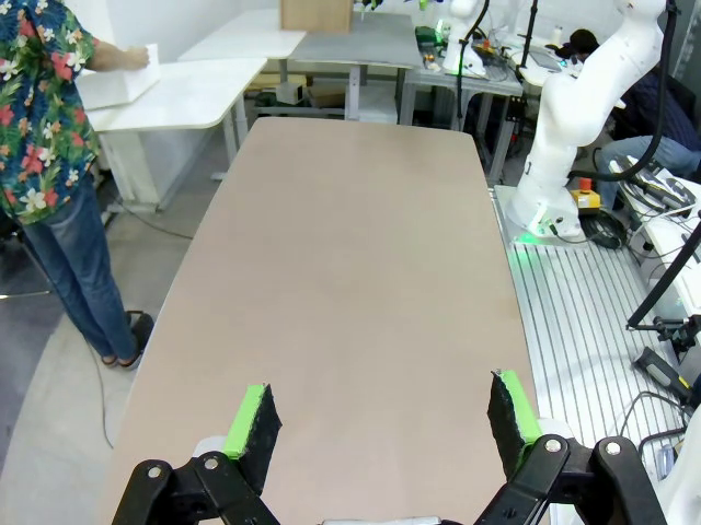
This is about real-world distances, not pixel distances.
the point at (x=124, y=359) → the point at (x=397, y=100) length - 200.1 cm
the point at (x=571, y=104) depth (from camera) - 70.5 cm
the point at (x=604, y=271) z distance from camera - 90.5 cm
